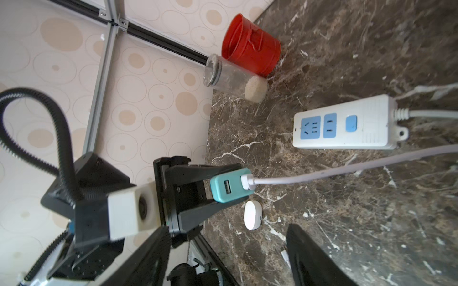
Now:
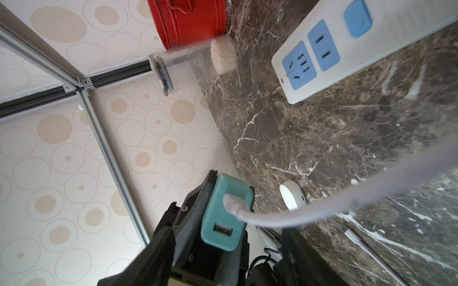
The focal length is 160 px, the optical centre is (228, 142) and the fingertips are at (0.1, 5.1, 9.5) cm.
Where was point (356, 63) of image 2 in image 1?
[341, 143]
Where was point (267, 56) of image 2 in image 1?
[288, 110]
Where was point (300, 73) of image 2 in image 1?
[310, 131]
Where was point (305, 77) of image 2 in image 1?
[311, 135]
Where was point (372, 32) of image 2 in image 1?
[354, 133]
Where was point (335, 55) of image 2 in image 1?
[333, 133]
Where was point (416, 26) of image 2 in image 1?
[371, 141]
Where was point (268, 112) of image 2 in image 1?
[267, 145]
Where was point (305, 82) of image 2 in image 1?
[309, 138]
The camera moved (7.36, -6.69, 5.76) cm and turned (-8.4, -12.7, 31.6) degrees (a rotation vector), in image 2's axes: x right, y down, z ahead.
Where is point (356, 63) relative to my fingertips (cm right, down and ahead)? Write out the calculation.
In image 1: (341, 143)
Lens distortion: small, but non-square pixels can throw off triangulation
Depth by eye: about 11.6 cm
Right of the camera: about 9.3 cm
Down from the camera: about -5.3 cm
Offset = (right, down, depth) - fingertips = (9.3, -5.3, 11.6) - (0.1, 5.1, 9.5) = (9.2, -10.4, 2.1) cm
Between the fingers? no
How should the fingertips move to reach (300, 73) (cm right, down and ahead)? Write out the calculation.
In image 1: (310, 131)
Lens distortion: small
With the camera's turn undone = (310, 131) rotated by (8.4, 12.7, -31.6) degrees = (335, 44)
Shift in x = 335 - 300 = 35 px
Pixels from centre = 335 - 228 = 107 px
Depth = (focal length * move right - pixels from centre * move ahead) / shift = (160 * 7.36 - 107 * 5.76) / 35 = (1177.6 - 616.32) / 35 = 561.28 / 35 = 16.0 cm
Right of the camera: about 7.3 cm
Down from the camera: about -6.5 cm
Offset = (right, down, depth) - fingertips = (7.3, -6.5, 16.0) - (0.1, 5.1, 9.5) = (7.2, -11.6, 6.5) cm
Between the fingers? no
